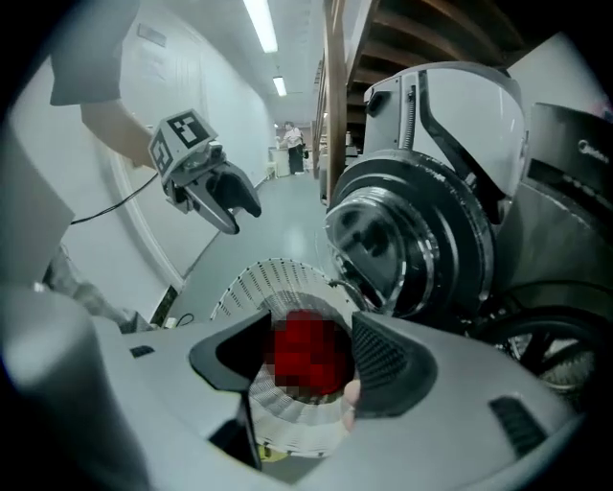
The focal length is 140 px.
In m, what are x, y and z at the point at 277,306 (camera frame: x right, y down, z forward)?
(-0.133, 0.247, 0.519)

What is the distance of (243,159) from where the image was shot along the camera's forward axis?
211.0 centimetres

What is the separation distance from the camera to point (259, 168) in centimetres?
286.8

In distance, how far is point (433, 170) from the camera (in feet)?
0.550

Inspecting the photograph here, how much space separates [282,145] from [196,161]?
13.879 feet

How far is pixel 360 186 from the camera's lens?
0.306m

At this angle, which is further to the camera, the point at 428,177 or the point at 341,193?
the point at 341,193

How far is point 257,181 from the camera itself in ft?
9.092

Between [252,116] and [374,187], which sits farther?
[252,116]

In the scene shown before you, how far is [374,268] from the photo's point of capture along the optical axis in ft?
0.832

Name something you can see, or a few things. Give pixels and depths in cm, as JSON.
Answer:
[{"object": "basket", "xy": [251, 288], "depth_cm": 42.8}]

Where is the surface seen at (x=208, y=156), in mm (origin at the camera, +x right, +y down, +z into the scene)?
(-150, -124, 165)

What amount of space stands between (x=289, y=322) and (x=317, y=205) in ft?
5.439

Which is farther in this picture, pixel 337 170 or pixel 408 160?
pixel 337 170

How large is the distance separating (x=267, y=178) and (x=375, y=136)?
3511mm

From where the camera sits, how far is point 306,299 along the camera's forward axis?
1.607 feet

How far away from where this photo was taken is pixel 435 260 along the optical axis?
0.610 ft

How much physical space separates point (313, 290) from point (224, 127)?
7.635 feet
